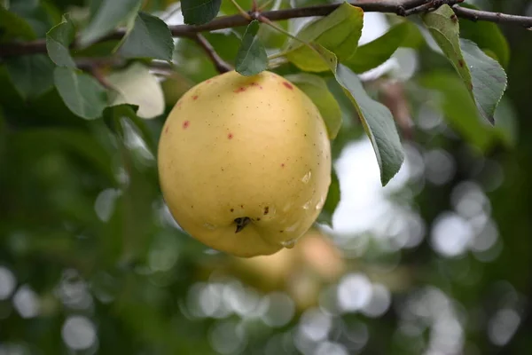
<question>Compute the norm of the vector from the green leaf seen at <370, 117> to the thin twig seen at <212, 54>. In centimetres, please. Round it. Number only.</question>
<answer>10</answer>
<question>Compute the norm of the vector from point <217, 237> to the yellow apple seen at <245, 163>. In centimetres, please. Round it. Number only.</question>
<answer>4</answer>
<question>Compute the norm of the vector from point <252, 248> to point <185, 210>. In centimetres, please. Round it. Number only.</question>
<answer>4</answer>
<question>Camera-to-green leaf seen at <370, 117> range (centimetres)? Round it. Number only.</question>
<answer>41</answer>
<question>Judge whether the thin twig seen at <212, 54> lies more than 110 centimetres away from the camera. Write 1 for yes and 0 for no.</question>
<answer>0</answer>
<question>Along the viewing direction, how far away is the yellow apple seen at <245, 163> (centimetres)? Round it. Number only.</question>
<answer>41</answer>
